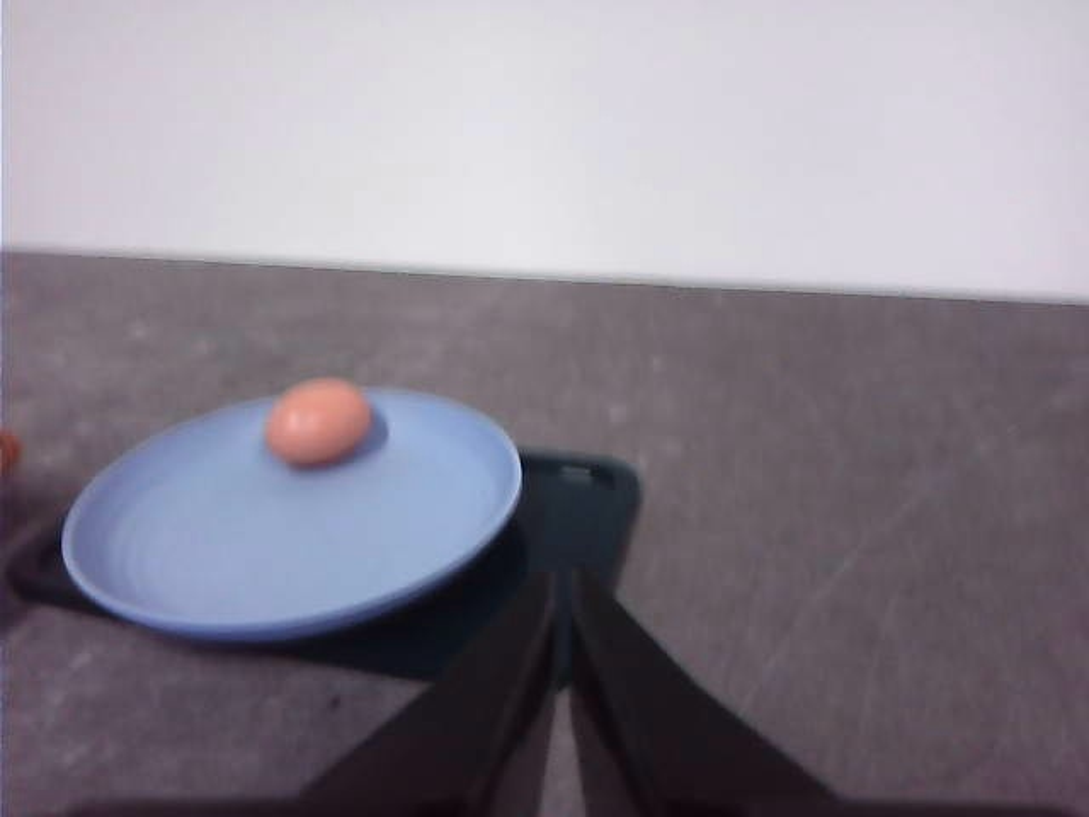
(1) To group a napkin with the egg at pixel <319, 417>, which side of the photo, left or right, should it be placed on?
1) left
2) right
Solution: 1)
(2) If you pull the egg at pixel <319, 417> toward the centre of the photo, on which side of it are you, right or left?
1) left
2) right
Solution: 2)
